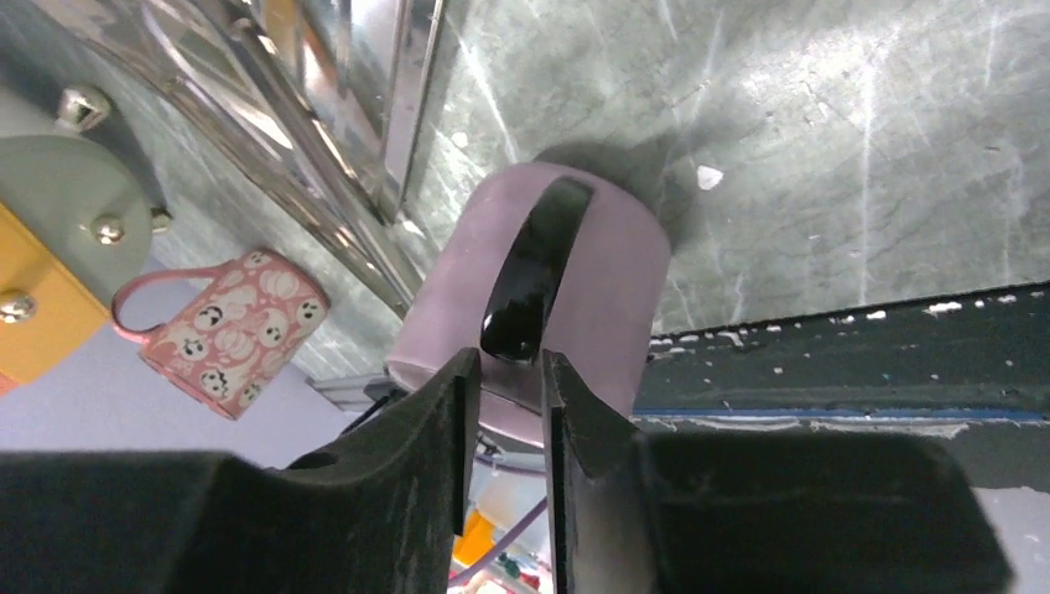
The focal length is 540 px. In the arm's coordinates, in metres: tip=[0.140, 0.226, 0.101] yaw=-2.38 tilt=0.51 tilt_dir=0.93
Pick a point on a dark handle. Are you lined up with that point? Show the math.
Dark handle: at (533, 285)
Where the gripper would land: (550, 306)
Gap right in the image: about -0.005 m
Gap up in the image: about 0.011 m
Image right, in the arm's axes = (cos(yaw), sin(yaw)) = (cos(-2.38), sin(-2.38)) = (-0.724, -0.690)
Image up, in the arm's axes = (-sin(yaw), cos(yaw)) = (0.690, -0.724)
Move = gap right * image right + gap up * image up = -0.005 * (-0.724, -0.690) + 0.011 * (0.690, -0.724) = (0.011, -0.005) m
Goal = tip + move = (0.140, 0.226) + (0.011, -0.005) = (0.151, 0.221) m
Length of the move = sqrt(0.011^2 + (-0.005)^2) = 0.012 m
Lined up (within 0.02 m)? 0.012 < 0.02, so yes
